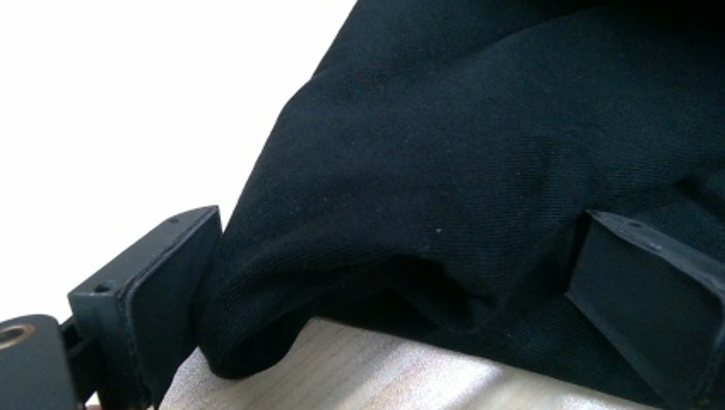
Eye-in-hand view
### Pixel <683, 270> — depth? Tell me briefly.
Around 6.8 centimeters.

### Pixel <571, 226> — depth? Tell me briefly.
Around 9.4 centimeters.

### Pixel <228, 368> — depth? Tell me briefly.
Around 8.6 centimeters.

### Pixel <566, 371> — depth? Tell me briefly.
Around 9.3 centimeters.

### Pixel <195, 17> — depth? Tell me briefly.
Around 16.5 centimeters.

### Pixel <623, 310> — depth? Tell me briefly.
Around 8.1 centimeters.

